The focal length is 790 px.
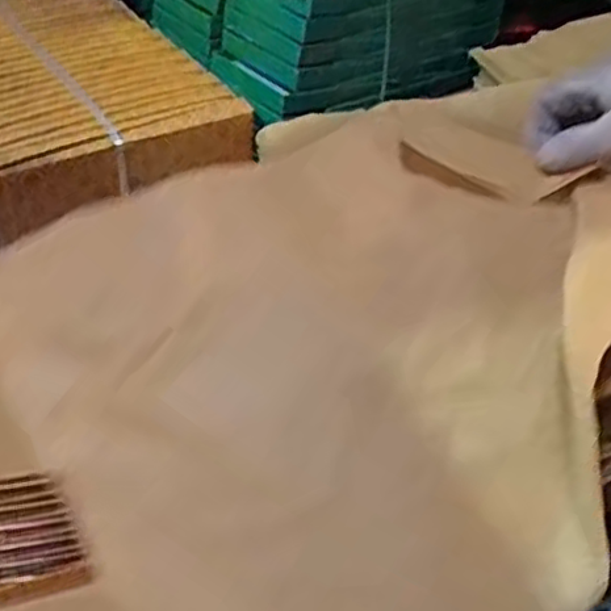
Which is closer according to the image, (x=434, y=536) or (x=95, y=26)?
(x=434, y=536)

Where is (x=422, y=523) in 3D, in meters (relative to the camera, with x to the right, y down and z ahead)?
(0.065, 0.123, 0.447)

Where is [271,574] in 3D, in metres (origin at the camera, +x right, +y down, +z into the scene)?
(-0.020, 0.155, 0.448)

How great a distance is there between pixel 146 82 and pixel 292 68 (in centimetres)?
24.2

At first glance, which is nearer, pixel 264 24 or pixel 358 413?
pixel 358 413

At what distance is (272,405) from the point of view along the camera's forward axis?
449 millimetres

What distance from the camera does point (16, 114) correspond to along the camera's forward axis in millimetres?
942

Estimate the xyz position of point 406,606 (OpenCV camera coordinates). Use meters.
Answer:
(0.057, 0.170, 0.446)

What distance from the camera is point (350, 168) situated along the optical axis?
1.779ft

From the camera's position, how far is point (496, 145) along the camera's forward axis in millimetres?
551

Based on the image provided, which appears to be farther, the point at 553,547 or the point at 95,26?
the point at 95,26

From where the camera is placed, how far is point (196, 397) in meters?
0.447

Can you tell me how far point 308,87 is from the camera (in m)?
1.164

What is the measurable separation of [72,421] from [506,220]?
0.308 meters

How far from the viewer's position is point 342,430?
450mm

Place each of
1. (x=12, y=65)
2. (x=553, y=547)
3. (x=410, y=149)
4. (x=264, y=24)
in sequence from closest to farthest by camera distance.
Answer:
(x=553, y=547) → (x=410, y=149) → (x=12, y=65) → (x=264, y=24)

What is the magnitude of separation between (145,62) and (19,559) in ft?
2.149

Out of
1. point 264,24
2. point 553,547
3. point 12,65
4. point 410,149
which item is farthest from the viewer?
point 264,24

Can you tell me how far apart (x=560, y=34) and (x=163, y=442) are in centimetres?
98.6

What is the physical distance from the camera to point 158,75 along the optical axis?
102.1 cm

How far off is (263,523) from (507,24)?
4.532 ft

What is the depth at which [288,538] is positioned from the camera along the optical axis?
44.9cm

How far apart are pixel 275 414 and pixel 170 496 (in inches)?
3.01
